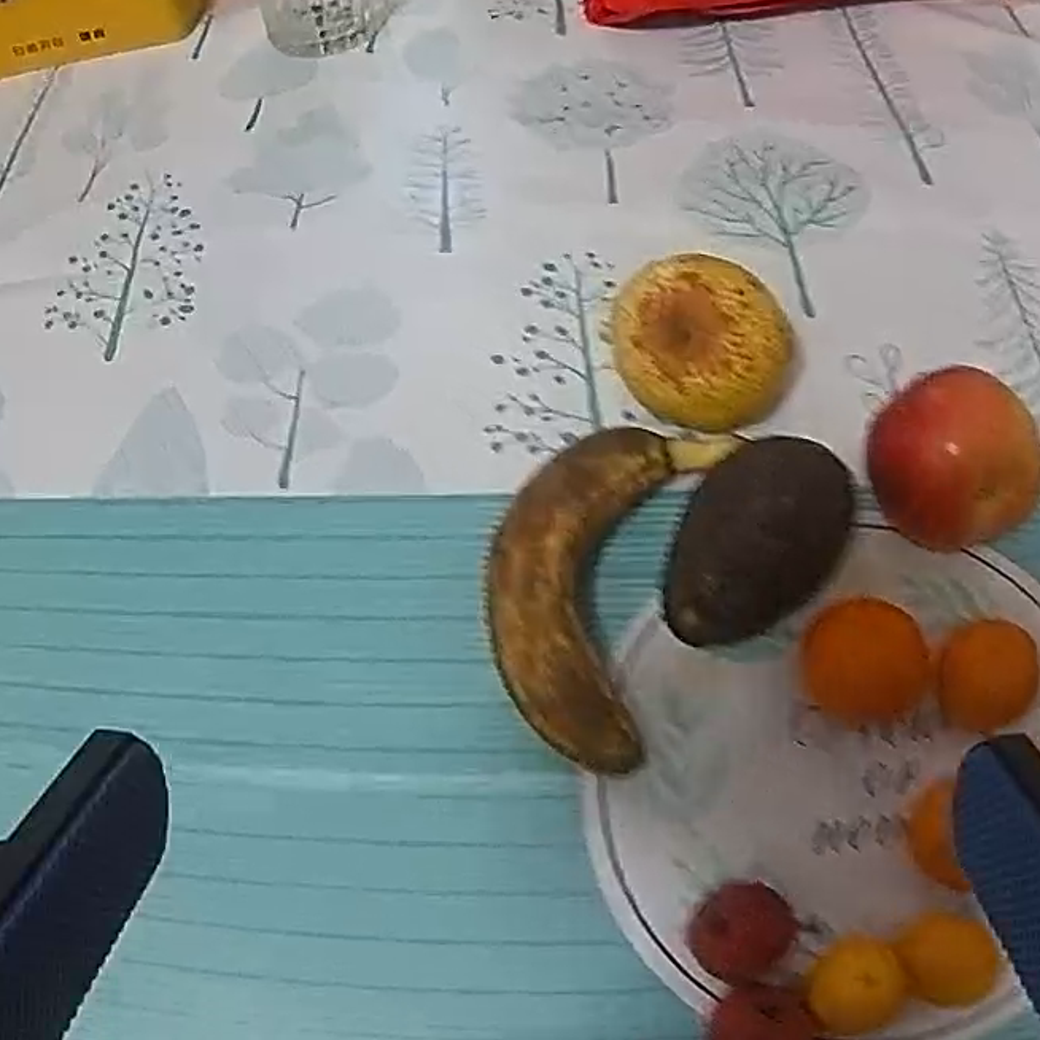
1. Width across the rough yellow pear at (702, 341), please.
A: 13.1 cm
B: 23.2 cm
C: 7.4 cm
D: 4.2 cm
C
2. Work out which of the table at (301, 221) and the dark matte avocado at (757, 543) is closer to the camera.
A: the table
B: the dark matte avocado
B
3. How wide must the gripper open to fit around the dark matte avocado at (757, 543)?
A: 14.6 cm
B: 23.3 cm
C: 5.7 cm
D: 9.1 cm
C
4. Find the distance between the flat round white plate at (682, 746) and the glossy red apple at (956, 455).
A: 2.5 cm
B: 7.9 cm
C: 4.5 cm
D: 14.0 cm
D
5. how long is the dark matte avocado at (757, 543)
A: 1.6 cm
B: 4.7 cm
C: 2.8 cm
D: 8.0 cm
D
